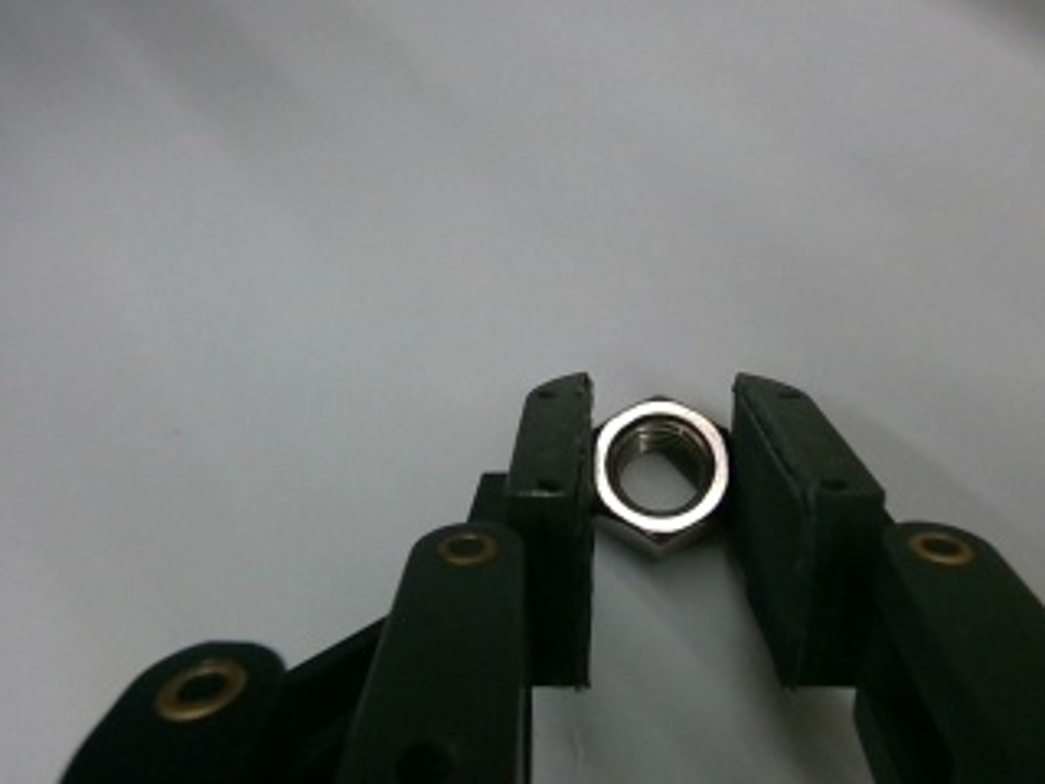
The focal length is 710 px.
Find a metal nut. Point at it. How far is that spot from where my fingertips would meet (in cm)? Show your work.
Where the fingertips would meet: pixel (659, 433), depth ≈ 11.2 cm
Metal nut: pixel (658, 429), depth ≈ 9.3 cm
Forward = object depth − fingertip depth = 9.3 − 11.2 = -1.9 cm
Right of the fingertips ≈ -0.2 cm
Down from the fingertips ≈ -0.2 cm
Total distance = √(forward² + right² + down²) = √((-1.9)² + (-0.2)² + (-0.2)²) = 1.9 cm
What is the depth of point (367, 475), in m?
0.118
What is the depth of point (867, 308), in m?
0.122
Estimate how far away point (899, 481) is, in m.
0.109
